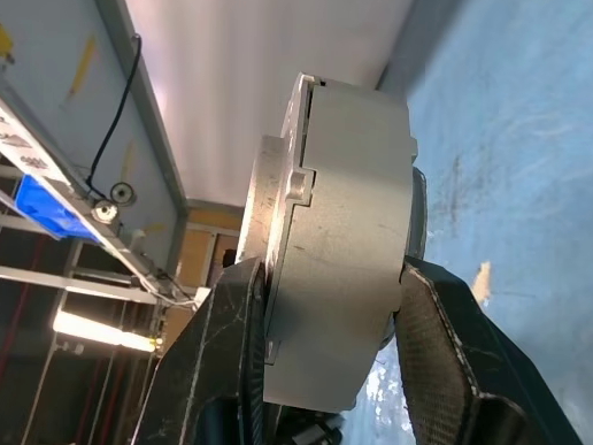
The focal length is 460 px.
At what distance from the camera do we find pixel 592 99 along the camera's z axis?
25.2 centimetres

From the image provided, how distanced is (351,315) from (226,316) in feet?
0.10

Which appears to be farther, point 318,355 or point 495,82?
point 495,82

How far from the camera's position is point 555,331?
0.787 ft

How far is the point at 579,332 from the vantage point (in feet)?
0.73

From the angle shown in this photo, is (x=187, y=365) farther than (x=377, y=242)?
No

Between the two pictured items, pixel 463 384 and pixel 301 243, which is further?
pixel 301 243

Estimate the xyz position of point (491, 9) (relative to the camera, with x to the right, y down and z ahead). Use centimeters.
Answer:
(17.6, -19.2, 41.6)

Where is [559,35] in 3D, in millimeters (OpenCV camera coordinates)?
(169, -121, 299)

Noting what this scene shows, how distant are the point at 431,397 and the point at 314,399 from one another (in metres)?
0.04

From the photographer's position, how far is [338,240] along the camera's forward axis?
0.295ft

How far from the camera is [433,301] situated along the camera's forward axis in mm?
77

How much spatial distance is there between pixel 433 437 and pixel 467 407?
13 millimetres

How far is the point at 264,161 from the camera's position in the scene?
0.11m

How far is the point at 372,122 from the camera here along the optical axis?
0.337ft

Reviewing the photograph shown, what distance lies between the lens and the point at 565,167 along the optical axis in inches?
10.34

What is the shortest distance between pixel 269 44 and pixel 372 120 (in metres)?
0.79

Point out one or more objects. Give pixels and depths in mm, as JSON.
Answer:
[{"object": "housing", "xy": [341, 256], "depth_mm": 90}]
